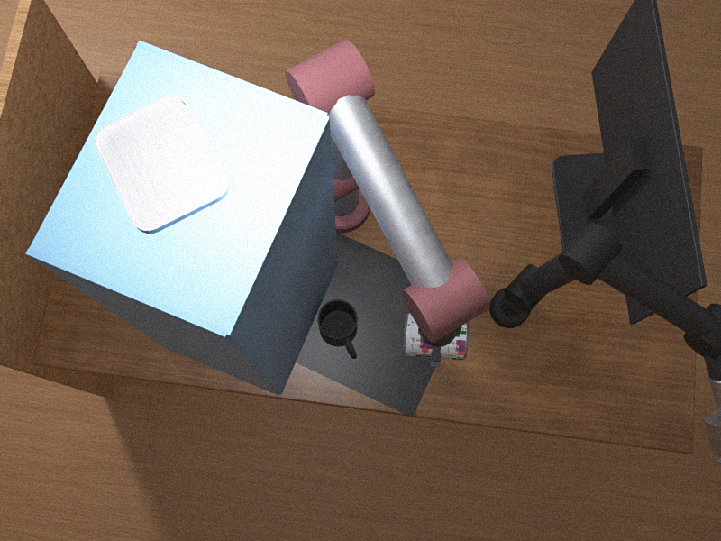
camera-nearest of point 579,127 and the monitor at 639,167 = The monitor at 639,167
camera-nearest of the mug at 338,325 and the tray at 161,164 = The tray
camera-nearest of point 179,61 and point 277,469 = Point 179,61
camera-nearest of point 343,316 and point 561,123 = Point 343,316
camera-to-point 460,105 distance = 2.36 m
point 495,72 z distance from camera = 2.39 m
